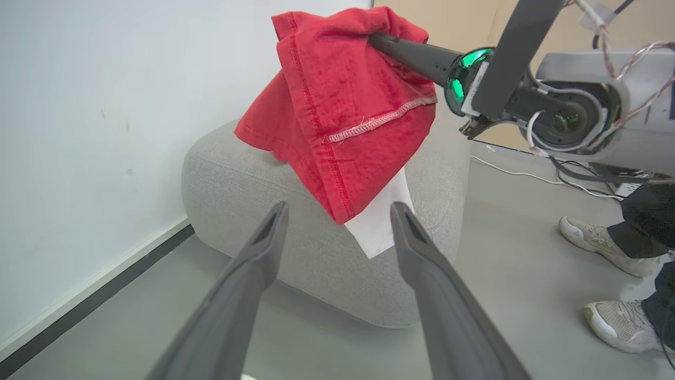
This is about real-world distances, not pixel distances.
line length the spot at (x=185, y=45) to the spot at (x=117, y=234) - 44.7 centimetres
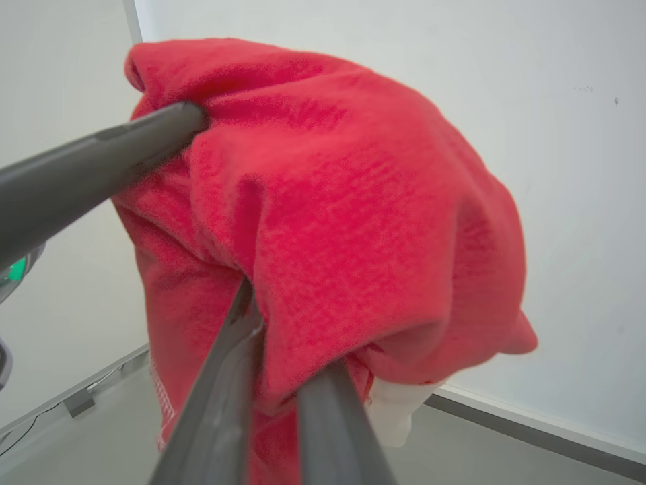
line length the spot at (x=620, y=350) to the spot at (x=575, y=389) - 9.7 centimetres
